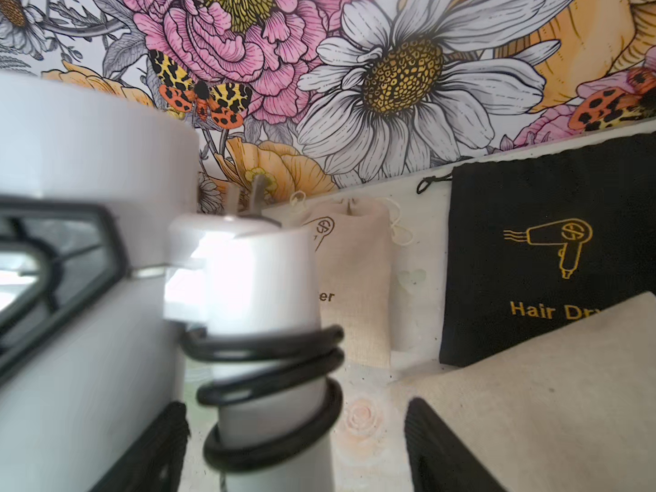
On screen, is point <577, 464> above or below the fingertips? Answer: below
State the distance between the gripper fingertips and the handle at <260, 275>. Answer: 46 mm
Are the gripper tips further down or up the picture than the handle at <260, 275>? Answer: down
